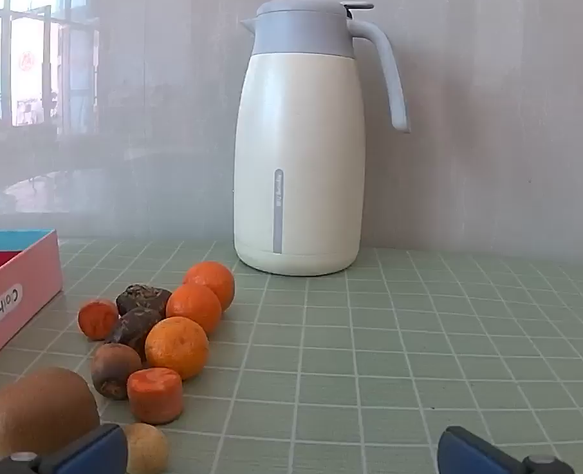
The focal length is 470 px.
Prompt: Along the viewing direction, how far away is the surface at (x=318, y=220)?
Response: ~441 millimetres

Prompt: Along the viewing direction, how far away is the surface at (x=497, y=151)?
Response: ~534 millimetres

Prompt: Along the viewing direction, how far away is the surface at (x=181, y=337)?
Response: ~273 millimetres

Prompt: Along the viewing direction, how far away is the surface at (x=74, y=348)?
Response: ~312 millimetres

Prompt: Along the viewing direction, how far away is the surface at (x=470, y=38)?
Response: ~504 millimetres

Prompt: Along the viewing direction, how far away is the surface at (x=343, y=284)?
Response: ~442 millimetres

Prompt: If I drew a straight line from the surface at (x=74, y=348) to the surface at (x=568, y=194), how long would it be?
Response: ~567 millimetres

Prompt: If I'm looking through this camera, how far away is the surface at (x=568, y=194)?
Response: ~535 millimetres

